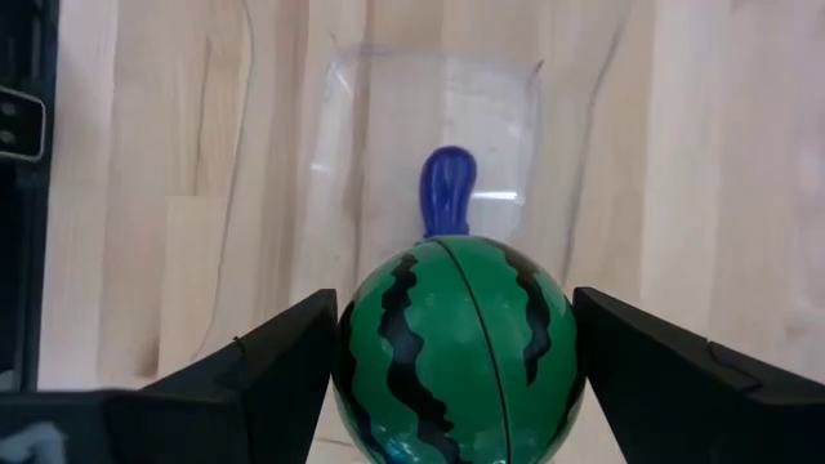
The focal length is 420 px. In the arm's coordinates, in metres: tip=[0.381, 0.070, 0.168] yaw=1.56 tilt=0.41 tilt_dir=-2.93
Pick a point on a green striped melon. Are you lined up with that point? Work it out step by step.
Green striped melon: at (451, 347)
Going straight down, the gripper lands at: (450, 304)
Error right in the image ≈ 0.000 m
Error up in the image ≈ -0.004 m
Image right, in the arm's axes = (cos(yaw), sin(yaw)) = (cos(1.56), sin(1.56)) = (0.011, 1.000)
Image up, in the arm's axes = (-sin(yaw), cos(yaw)) = (-1.000, 0.011)
Move = error right * image right + error up * image up = 0.000 * (0.011, 1.000) + (-0.004) * (-1.000, 0.011) = (0.004, 0.000) m
Goal = tip + move = (0.381, 0.070) + (0.004, 0.000) = (0.385, 0.070) m
Distance to move = sqrt(0.004^2 + 0.000^2) = 0.004 m
Lined up (within 0.02 m)? 0.004 < 0.02, so yes
